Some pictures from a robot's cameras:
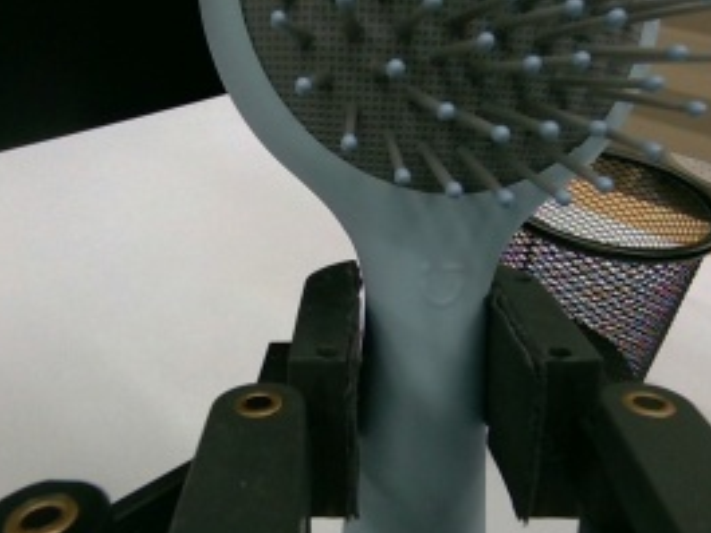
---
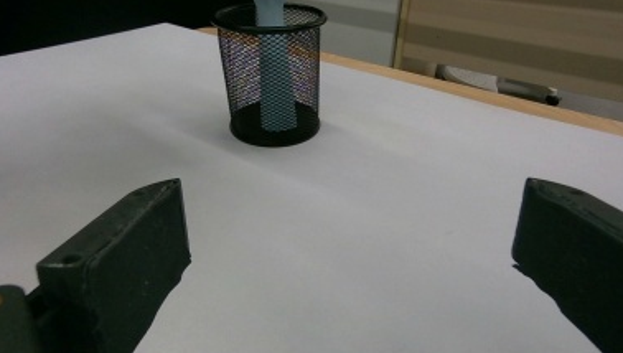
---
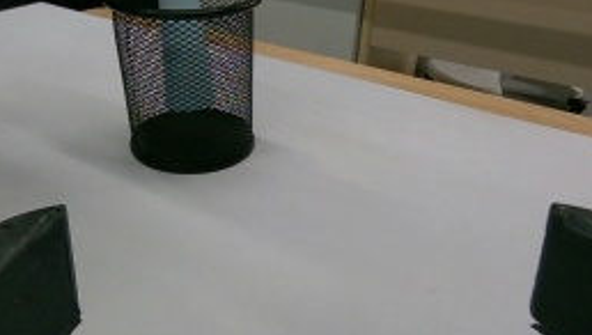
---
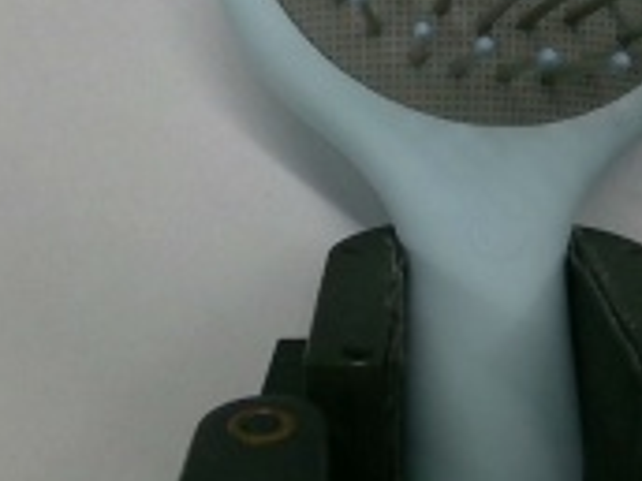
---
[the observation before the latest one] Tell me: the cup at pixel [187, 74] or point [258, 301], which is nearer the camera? Point [258, 301]
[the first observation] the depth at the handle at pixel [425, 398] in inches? 3.4 inches
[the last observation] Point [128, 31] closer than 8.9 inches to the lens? Yes
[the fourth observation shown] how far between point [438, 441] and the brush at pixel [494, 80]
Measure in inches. 1.5 inches
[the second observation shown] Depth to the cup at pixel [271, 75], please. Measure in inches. 10.6 inches
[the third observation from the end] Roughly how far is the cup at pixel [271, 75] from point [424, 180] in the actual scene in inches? 5.5 inches
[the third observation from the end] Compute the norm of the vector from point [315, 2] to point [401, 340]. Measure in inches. 64.6 inches
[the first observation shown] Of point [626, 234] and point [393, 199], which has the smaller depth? Point [393, 199]
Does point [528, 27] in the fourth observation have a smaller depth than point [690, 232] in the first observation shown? Yes
